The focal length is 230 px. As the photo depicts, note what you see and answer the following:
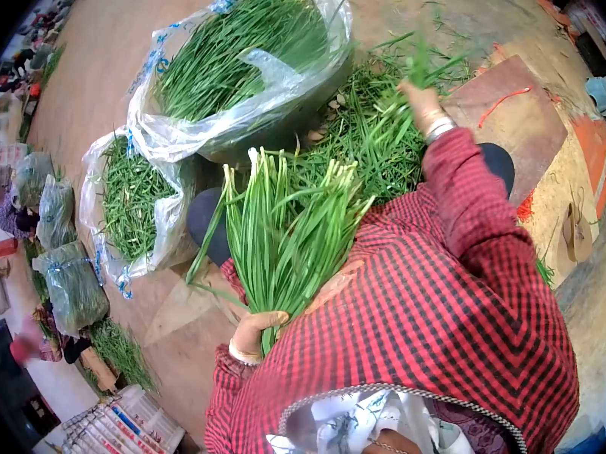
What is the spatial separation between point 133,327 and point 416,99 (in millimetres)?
1786

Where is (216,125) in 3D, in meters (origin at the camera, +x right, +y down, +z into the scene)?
(-0.196, -0.227, 0.459)

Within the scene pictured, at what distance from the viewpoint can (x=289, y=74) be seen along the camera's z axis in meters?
0.396

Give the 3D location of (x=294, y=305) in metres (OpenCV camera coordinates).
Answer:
(-0.014, 0.120, 0.343)

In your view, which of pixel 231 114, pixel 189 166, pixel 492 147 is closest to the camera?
pixel 492 147

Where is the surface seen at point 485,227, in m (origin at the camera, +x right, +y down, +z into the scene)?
(0.216, 0.000, 0.214)

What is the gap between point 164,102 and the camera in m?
0.519

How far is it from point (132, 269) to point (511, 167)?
3.227 ft

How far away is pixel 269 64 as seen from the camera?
1.310 ft

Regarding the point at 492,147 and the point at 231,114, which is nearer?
the point at 492,147

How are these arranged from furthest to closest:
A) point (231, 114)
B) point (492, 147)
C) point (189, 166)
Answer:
point (189, 166), point (231, 114), point (492, 147)

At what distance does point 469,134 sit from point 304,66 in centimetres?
34.1

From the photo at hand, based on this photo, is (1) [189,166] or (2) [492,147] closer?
(2) [492,147]

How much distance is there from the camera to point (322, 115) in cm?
64.6

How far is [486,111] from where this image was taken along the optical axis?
38.4 centimetres

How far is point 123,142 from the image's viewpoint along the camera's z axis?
1.992 ft

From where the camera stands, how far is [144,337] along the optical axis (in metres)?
1.106

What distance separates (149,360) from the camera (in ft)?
3.649

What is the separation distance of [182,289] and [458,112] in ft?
3.890

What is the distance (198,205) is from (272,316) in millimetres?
236

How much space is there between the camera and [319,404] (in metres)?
0.158

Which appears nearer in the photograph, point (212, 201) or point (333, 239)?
point (333, 239)

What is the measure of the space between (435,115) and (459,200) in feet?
0.508
